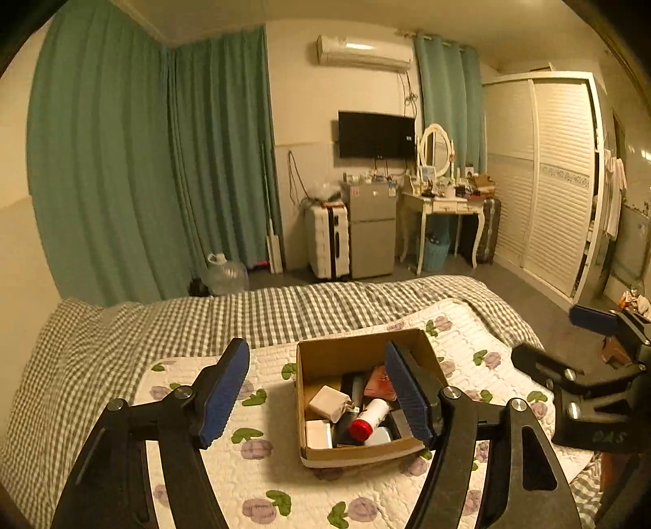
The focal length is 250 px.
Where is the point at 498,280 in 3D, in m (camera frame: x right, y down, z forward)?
(1.708, 0.019, 1.888)

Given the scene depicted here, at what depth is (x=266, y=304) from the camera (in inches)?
24.17

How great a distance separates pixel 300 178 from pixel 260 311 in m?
1.76

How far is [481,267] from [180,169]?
3018 millimetres

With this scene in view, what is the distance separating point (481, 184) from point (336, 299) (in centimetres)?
220.2

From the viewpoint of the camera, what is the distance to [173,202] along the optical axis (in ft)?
6.14

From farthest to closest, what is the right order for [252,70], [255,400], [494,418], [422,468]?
[252,70] → [255,400] → [422,468] → [494,418]

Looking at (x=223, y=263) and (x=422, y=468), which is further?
(x=223, y=263)

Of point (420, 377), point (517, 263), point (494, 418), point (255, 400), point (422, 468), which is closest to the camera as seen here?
point (494, 418)

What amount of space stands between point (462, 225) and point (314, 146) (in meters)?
1.68

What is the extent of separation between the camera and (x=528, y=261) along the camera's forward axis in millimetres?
1773

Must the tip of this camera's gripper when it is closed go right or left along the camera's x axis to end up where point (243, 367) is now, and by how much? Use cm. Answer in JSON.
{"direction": "left", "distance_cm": 3.2}

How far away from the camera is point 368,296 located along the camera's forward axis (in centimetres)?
64.2

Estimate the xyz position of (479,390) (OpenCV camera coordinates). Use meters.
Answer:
(0.312, 0.214, 0.367)

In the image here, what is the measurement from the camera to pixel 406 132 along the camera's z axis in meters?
1.91

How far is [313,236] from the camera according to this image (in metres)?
1.97

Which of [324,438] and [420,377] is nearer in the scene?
[420,377]

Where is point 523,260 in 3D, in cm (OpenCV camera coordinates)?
(204.6, -17.6, 183.7)

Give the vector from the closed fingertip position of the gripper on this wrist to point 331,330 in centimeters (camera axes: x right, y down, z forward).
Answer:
(3.5, 7.6, 39.9)

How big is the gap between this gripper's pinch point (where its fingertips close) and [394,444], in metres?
0.23

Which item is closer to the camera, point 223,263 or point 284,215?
point 223,263

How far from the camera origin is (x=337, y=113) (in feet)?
6.05

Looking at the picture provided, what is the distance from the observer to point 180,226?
1997 mm

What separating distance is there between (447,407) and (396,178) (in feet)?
7.92

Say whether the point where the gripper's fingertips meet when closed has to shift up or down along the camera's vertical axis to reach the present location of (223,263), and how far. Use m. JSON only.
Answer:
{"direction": "up", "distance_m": 0.136}

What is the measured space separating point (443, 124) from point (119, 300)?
2946 mm

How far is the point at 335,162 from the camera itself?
203.4cm
